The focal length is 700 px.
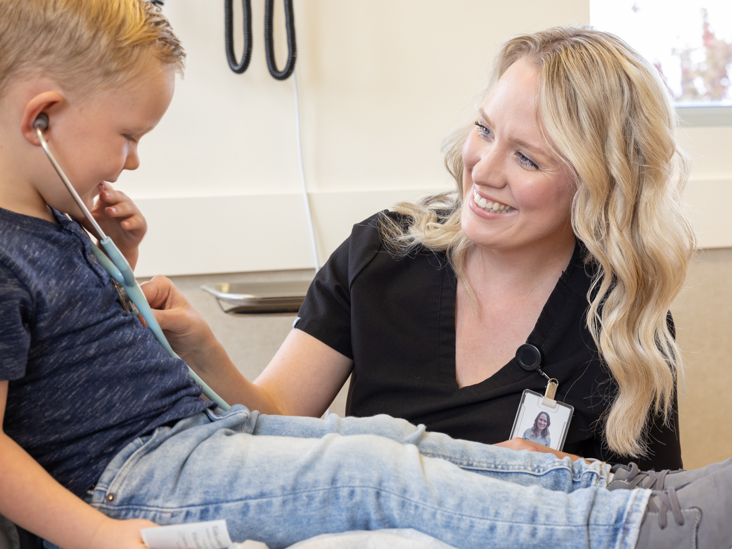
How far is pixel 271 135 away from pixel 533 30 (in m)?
0.70

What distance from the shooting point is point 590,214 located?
3.68 feet

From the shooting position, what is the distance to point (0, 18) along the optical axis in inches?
28.1

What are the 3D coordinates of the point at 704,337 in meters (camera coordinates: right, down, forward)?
(0.94, 0.18, 1.96)

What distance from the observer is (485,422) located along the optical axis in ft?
3.55

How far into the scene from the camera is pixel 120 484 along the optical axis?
2.35 ft

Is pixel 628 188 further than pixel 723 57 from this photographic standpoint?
No

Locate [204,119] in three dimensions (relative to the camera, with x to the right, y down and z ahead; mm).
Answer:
(-366, -350, 1561)

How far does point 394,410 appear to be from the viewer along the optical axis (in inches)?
44.5

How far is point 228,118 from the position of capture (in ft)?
5.16

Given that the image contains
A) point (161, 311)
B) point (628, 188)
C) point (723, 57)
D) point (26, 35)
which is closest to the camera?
point (26, 35)

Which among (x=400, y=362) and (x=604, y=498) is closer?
(x=604, y=498)

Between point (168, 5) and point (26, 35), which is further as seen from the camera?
point (168, 5)

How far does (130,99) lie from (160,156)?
0.84 metres

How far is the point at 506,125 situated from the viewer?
1.11 metres

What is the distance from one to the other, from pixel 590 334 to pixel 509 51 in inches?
20.3

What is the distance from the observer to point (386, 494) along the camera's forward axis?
0.73 m

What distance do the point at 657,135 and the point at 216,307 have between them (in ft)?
3.29

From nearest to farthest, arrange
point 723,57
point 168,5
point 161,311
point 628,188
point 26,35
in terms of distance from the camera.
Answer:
point 26,35, point 161,311, point 628,188, point 168,5, point 723,57

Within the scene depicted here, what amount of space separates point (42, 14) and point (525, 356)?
810 mm

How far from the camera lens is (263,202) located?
1.59 meters

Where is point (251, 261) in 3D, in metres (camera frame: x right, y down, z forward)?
(-0.27, -0.03, 1.62)

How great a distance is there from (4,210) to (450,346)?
27.6 inches
